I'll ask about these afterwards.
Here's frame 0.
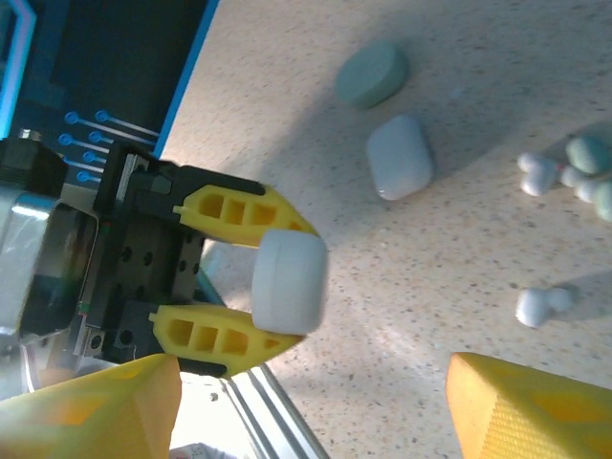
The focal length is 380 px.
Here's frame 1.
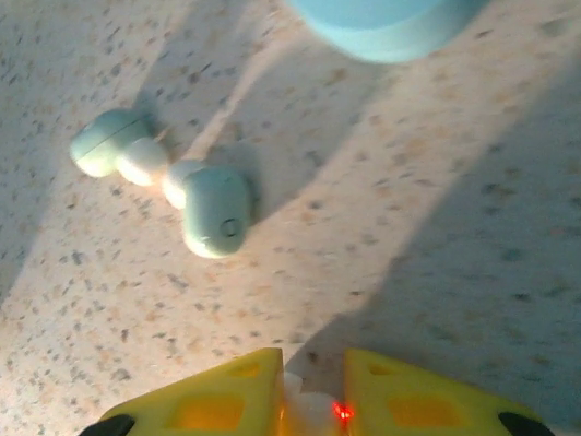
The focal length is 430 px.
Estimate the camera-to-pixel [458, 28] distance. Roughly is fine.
0.08 m

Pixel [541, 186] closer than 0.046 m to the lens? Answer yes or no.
no

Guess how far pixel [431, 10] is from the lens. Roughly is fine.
0.06 m

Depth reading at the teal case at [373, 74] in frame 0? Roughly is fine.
0.29 m

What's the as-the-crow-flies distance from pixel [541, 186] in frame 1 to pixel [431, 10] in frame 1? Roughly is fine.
0.04 m

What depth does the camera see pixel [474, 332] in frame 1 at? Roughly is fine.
0.08 m

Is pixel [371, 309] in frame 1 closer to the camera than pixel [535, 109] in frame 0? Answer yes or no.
yes

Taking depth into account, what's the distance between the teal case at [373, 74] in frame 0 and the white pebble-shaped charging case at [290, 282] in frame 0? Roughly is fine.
0.21 m

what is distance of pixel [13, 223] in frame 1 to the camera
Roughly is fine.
0.15 m

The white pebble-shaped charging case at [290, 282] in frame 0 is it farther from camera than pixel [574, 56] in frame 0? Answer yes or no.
no

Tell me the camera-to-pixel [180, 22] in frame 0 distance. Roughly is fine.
0.61 m

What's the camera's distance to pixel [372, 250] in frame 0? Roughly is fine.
0.29 m

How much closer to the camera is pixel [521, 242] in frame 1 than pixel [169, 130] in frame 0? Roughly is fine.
0.55 m

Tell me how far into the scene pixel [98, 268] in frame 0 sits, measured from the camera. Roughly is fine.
0.16 m

